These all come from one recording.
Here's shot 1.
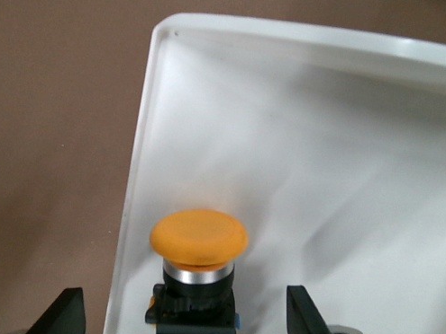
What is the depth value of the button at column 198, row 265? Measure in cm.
15.2 cm, roughly.
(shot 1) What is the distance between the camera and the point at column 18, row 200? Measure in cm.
Estimated at 38.1 cm.
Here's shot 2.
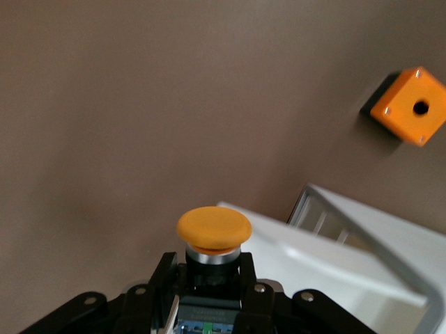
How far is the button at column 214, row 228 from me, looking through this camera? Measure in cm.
The camera is 13.6 cm from the button at column 214, row 228.
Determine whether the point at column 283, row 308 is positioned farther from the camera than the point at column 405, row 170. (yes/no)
no
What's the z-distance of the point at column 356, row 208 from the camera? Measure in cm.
The depth is 38.1 cm.
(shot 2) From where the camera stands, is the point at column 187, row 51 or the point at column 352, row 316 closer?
The point at column 352, row 316 is closer.
